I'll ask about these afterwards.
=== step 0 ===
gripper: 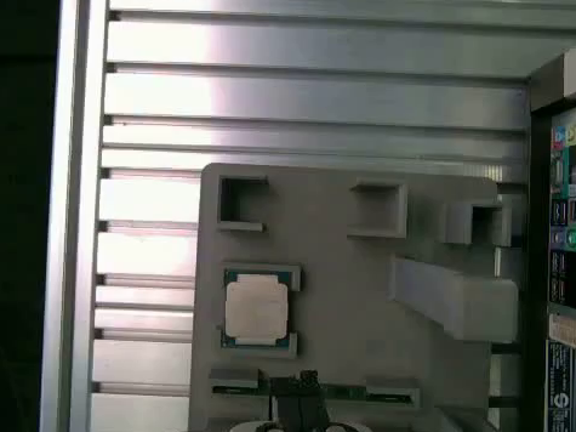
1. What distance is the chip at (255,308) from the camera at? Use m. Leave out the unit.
0.336
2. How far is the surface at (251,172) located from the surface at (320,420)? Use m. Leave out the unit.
0.213
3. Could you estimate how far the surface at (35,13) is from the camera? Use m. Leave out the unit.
1.169
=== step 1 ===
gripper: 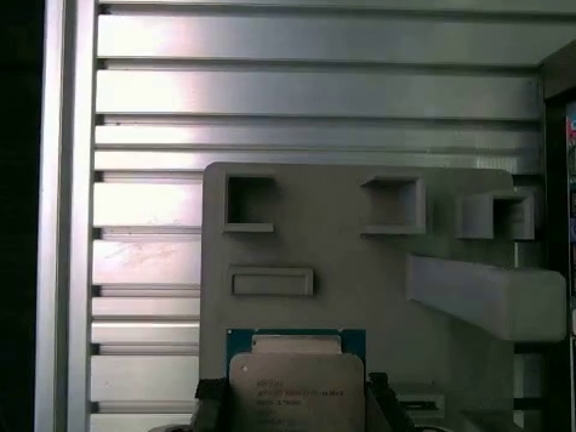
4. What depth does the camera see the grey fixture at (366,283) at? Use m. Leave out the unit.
0.336
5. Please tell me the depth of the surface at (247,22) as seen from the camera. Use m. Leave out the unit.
0.342
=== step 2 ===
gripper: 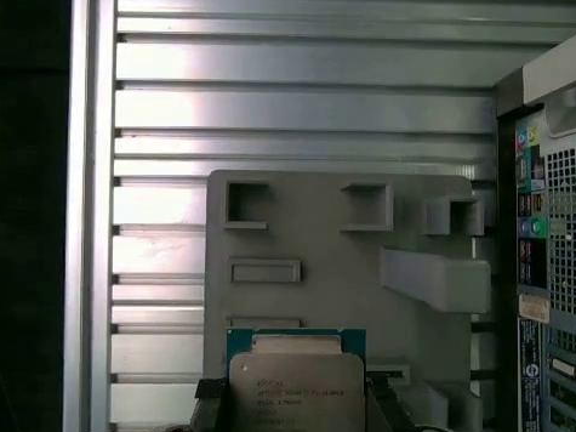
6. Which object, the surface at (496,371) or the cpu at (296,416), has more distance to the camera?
surface at (496,371)
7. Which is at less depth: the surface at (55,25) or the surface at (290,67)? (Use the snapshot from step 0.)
surface at (290,67)
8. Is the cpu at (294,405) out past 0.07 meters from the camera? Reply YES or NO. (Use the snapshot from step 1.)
YES
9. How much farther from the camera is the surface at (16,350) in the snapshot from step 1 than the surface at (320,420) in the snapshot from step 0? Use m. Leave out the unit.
0.998
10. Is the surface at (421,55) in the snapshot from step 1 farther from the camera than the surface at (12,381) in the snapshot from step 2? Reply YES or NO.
NO
